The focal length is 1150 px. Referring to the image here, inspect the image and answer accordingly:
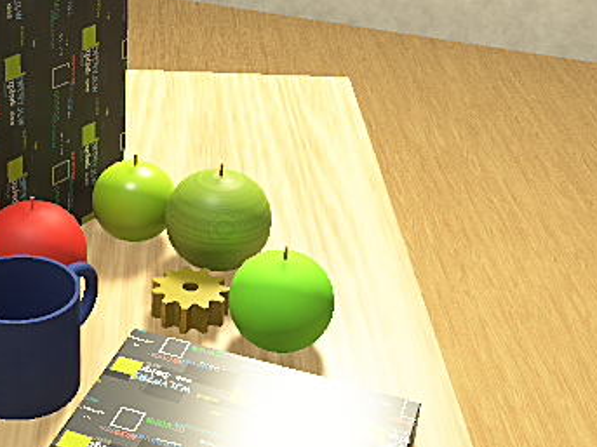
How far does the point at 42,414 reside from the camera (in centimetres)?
72.9

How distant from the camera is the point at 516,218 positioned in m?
2.844

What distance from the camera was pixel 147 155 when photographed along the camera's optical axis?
1064 mm

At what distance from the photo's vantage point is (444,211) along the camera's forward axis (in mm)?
2842

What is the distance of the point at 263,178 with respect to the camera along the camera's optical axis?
1.045 metres

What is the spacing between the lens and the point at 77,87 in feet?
2.867

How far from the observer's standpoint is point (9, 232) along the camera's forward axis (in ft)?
2.605

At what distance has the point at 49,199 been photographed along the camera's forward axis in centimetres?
89.1

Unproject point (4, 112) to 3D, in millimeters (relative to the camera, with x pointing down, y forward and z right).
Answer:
(-80, 811, -213)

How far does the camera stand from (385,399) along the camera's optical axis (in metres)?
0.736
